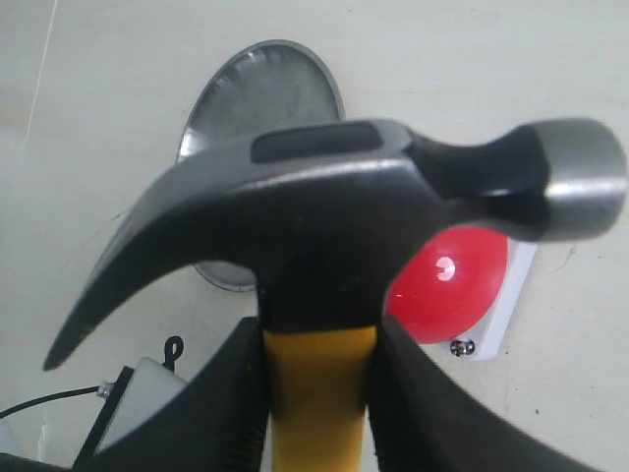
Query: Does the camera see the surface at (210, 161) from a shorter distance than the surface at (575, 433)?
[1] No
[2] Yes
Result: 2
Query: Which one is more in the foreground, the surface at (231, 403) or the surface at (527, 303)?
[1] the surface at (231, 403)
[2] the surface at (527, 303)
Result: 1
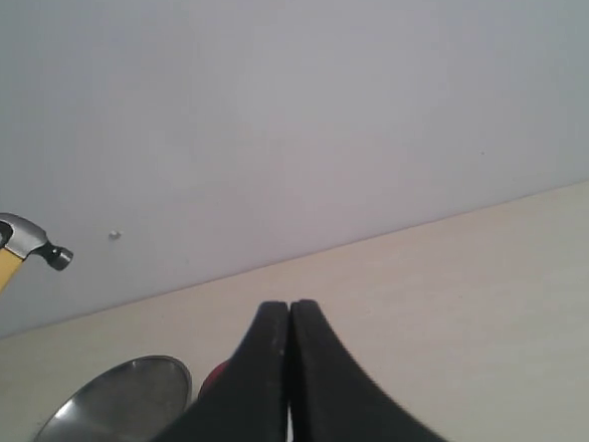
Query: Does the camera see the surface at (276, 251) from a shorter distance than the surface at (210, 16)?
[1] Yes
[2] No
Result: 2
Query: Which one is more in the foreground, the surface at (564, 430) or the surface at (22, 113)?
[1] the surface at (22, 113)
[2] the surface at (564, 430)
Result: 2
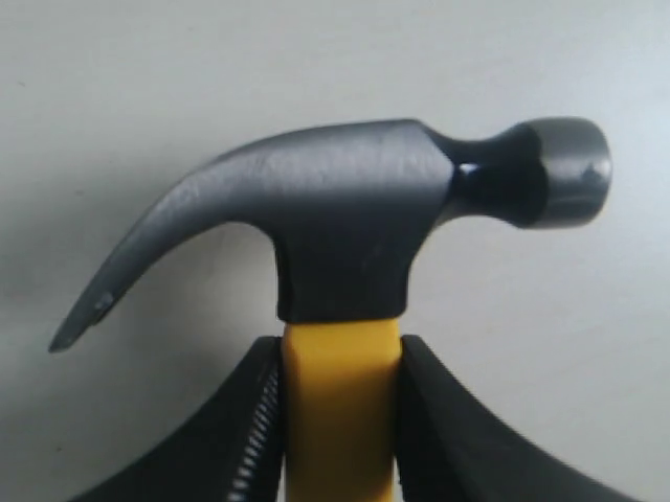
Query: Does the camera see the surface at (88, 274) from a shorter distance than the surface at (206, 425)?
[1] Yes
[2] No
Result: 2
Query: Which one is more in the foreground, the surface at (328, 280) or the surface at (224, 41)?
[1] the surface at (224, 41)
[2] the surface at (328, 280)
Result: 2
